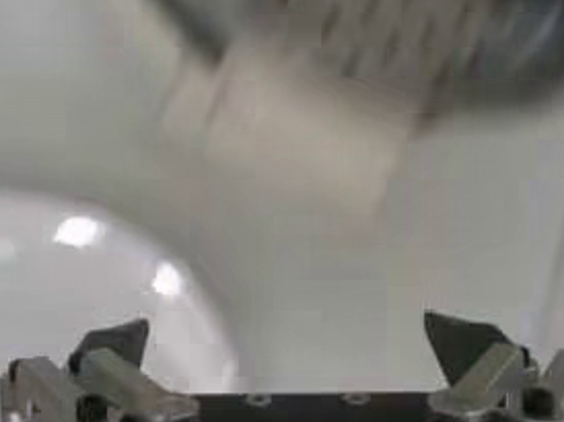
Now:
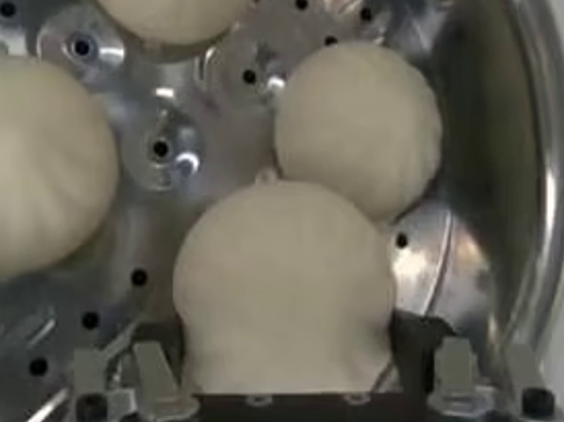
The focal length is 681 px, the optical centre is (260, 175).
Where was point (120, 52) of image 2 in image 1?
out of view
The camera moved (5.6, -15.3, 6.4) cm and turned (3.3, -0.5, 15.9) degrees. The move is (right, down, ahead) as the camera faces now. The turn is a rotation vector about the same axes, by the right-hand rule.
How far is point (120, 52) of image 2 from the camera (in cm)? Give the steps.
In image 1: out of view, so can't triangulate
Depth by eye ≈ 28.2 cm
